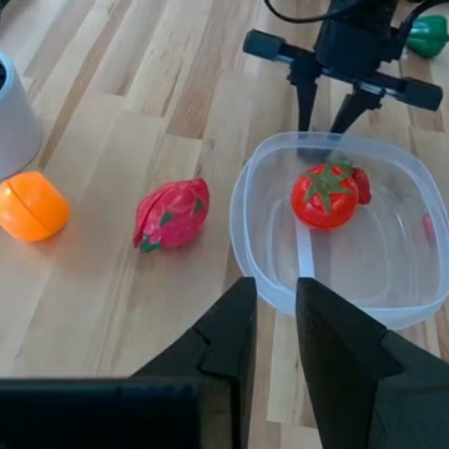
how far left-right is the red tomato at 324,196 relative to the hand
[cm] Tell me briefly.
=> Estimate: 5.4cm to the right.
What's the approach distance from the fingertips to the red tomato at 324,196? [cm] Tell me briefly.
=> About 22.9cm along the axis.
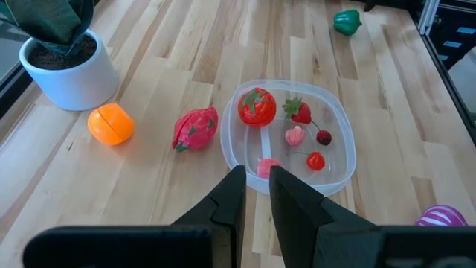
how far left-right is the red-pink fruit relative to the hand
[cm] Tell me briefly.
=> Estimate: 6.6cm to the left.
What's the approach distance from the fingertips to the red-pink fruit? [cm] Tell me briefly.
=> About 20.0cm along the axis.
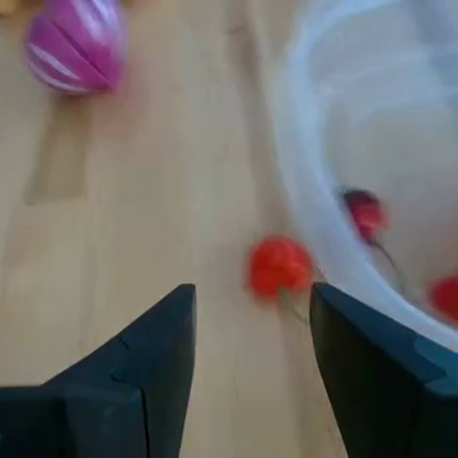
how far left-right is the small red fruit relative to the hand
[cm] Tell me briefly.
=> Estimate: 1.3cm to the right.
What's the approach distance from the fingertips to the small red fruit? [cm] Tell me briefly.
=> About 5.0cm along the axis.
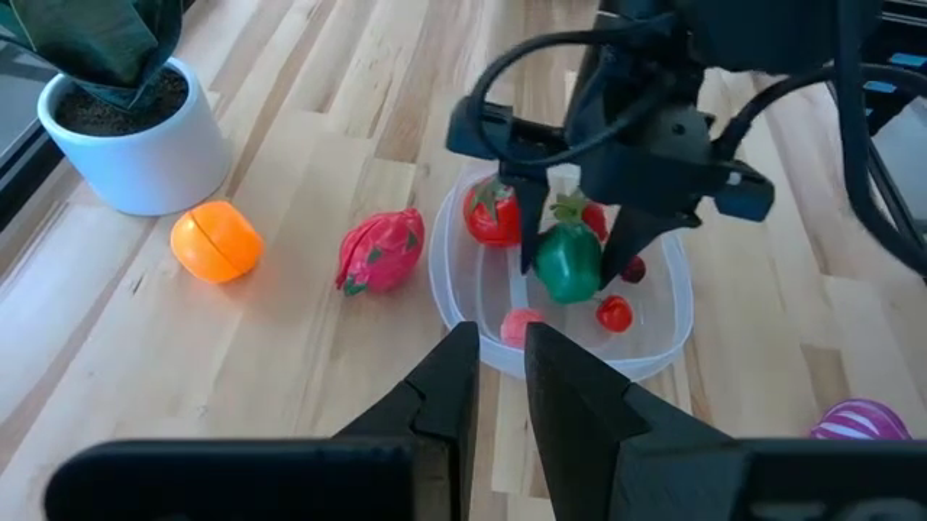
how far left-right is the pink fruit at 383,249 relative to the hand
[cm] Tell me briefly.
=> Estimate: 6.7cm to the left.
What's the approach distance from the fingertips to the green toy pepper at 569,267? [cm] Tell me briefly.
=> About 18.2cm along the axis.
